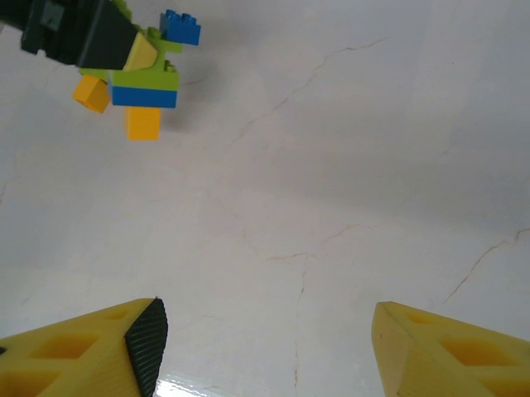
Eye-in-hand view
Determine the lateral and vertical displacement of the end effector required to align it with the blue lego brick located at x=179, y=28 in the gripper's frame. left by 84 millimeters; up by 79 millimeters
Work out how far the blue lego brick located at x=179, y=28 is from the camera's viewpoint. 308 millimeters
